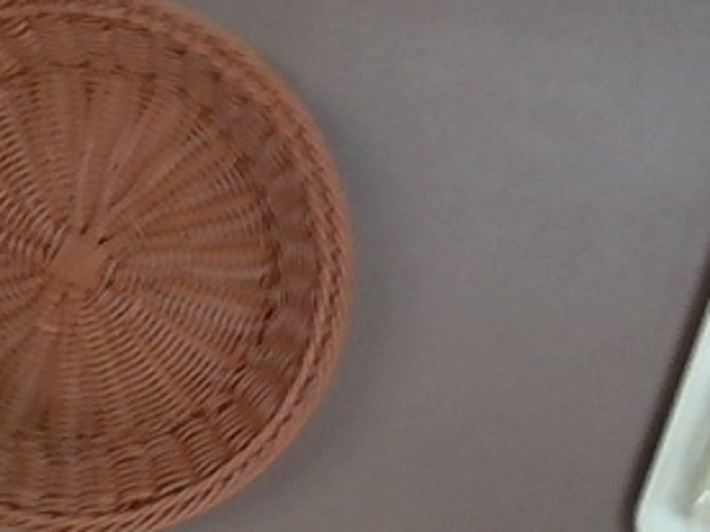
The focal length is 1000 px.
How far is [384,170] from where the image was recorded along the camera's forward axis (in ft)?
1.89

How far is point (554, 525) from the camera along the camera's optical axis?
61.6cm

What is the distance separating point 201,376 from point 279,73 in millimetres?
176

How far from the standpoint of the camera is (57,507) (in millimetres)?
532

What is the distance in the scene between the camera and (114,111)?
0.54 metres

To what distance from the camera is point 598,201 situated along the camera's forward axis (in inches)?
23.36

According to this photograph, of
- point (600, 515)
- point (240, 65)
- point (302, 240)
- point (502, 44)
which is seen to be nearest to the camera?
point (240, 65)

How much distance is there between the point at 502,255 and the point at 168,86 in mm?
212

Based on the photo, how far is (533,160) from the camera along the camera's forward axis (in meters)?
0.58

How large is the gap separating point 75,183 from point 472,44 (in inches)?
9.17

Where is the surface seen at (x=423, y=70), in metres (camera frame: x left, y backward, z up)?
(-0.036, -0.570, 0.109)

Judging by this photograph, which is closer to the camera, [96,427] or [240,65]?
[240,65]

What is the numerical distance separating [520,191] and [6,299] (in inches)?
11.72

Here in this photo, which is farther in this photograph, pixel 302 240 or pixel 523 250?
pixel 523 250

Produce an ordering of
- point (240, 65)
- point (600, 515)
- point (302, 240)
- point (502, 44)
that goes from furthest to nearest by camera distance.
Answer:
point (600, 515)
point (502, 44)
point (302, 240)
point (240, 65)

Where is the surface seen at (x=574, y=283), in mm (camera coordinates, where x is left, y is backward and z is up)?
(-123, -598, -11)

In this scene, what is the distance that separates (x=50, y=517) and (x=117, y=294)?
0.424 feet

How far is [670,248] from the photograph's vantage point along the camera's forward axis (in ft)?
1.98

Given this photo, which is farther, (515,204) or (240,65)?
(515,204)

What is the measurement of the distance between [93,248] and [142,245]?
0.03 meters

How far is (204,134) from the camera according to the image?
547 mm

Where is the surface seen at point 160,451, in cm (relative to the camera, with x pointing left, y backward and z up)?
(11.0, -55.3, -10.5)

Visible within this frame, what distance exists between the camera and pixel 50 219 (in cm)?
54.3
